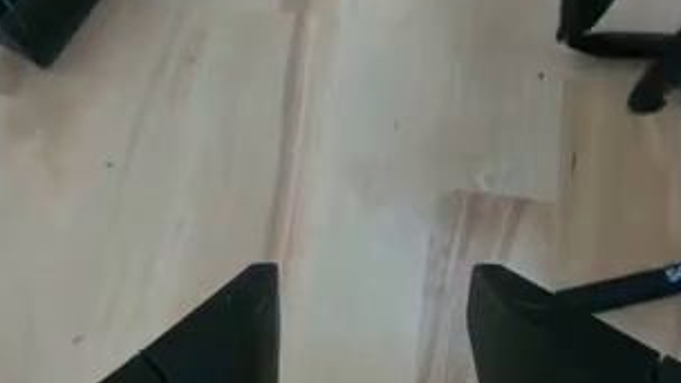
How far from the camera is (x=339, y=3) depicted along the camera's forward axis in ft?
0.955

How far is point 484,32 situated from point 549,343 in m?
0.223

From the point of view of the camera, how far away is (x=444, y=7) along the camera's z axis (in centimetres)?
28.9

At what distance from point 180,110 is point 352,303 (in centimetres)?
10.0

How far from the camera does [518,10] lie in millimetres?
288

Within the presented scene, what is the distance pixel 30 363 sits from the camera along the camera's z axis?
25.6cm

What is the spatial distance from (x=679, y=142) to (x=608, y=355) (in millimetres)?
221

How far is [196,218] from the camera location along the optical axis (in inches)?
10.59

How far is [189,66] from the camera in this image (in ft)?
0.937

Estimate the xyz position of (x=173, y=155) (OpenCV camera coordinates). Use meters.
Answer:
(-0.064, -0.014, 0.276)

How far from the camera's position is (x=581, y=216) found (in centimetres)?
26.6

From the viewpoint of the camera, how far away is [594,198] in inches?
10.52

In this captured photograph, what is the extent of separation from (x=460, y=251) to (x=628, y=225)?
0.200ft

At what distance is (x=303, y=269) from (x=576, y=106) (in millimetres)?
120

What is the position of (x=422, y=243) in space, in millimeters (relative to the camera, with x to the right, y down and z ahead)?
(29, 18, 264)

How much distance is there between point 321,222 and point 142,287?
0.069 m

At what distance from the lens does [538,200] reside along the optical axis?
0.267 meters

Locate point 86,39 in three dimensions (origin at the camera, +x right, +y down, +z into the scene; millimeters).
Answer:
(-104, -62, 290)
